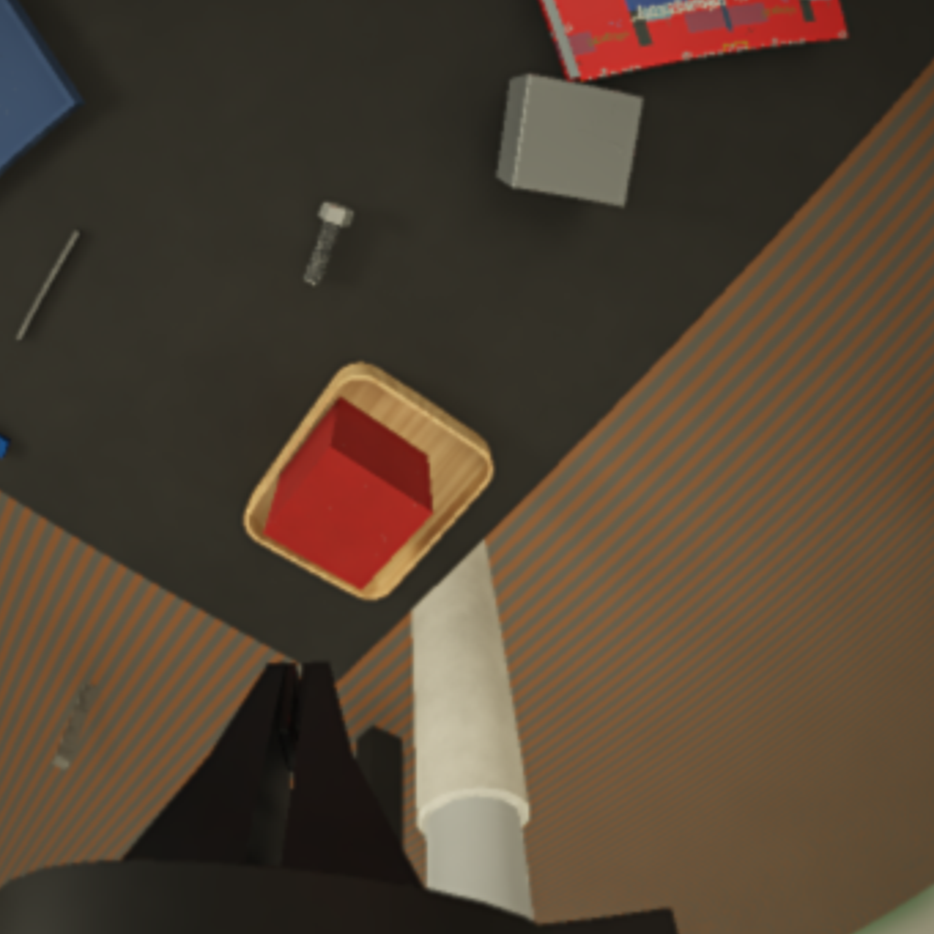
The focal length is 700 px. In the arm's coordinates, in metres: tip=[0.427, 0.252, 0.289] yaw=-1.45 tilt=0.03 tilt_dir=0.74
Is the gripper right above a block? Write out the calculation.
Block: pixel (351, 497)
Spot straight below the gripper: (357, 327)
Gap right in the picture: about -0.002 m
Gap up in the picture: about -0.059 m
Picture right, in the arm's axes = (cos(yaw), sin(yaw)) = (cos(-1.45), sin(-1.45)) = (0.121, -0.993)
Picture up, in the arm's axes = (-sin(yaw), cos(yaw)) = (0.993, 0.121)
Move = gap right * picture right + gap up * picture up = -0.002 * (0.121, -0.993) + (-0.059) * (0.993, 0.121) = (-0.059, -0.005) m
Target = tip + move = (0.427, 0.252) + (-0.059, -0.005) = (0.368, 0.247) m
Length of the move = sqrt((-0.059)^2 + (-0.005)^2) = 0.059 m
Lined up (within 0.02 m)? 0.059 >= 0.02, so no
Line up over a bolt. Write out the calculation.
Bolt: pixel (327, 239)
Spot straight below the gripper: (357, 327)
Gap right in the picture: about -0.011 m
Gap up in the picture: about 0.046 m
Picture right, in the arm's axes = (cos(yaw), sin(yaw)) = (cos(-1.45), sin(-1.45)) = (0.121, -0.993)
Picture up, in the arm's axes = (-sin(yaw), cos(yaw)) = (0.993, 0.121)
Move = gap right * picture right + gap up * picture up = -0.011 * (0.121, -0.993) + 0.046 * (0.993, 0.121) = (0.044, 0.016) m
Target = tip + move = (0.427, 0.252) + (0.044, 0.016) = (0.471, 0.268) m
Length of the move = sqrt(0.044^2 + 0.016^2) = 0.047 m
Lined up before the move (within 0.02 m)? 0.047 >= 0.02, so no
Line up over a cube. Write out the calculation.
Cube: pixel (568, 138)
Spot straight below the gripper: (357, 327)
Gap right in the picture: about 0.086 m
Gap up in the picture: about 0.093 m
Picture right, in the arm's axes = (cos(yaw), sin(yaw)) = (cos(-1.45), sin(-1.45)) = (0.121, -0.993)
Picture up, in the arm's axes = (-sin(yaw), cos(yaw)) = (0.993, 0.121)
Move = gap right * picture right + gap up * picture up = 0.086 * (0.121, -0.993) + 0.093 * (0.993, 0.121) = (0.103, -0.074) m
Target = tip + move = (0.427, 0.252) + (0.103, -0.074) = (0.530, 0.178) m
Length of the move = sqrt(0.103^2 + (-0.074)^2) = 0.127 m
Lined up before the move (within 0.02 m)? 0.127 >= 0.02, so no
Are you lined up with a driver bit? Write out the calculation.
Driver bit: pixel (50, 283)
Spot straight below the gripper: (357, 327)
Gap right in the picture: about -0.152 m
Gap up in the picture: about 0.037 m
Picture right, in the arm's axes = (cos(yaw), sin(yaw)) = (cos(-1.45), sin(-1.45)) = (0.121, -0.993)
Picture up, in the arm's axes = (-sin(yaw), cos(yaw)) = (0.993, 0.121)
Move = gap right * picture right + gap up * picture up = -0.152 * (0.121, -0.993) + 0.037 * (0.993, 0.121) = (0.018, 0.155) m
Target = tip + move = (0.427, 0.252) + (0.018, 0.155) = (0.445, 0.407) m
Length of the move = sqrt(0.018^2 + 0.155^2) = 0.156 m
Lined up (within 0.02 m)? 0.156 >= 0.02, so no
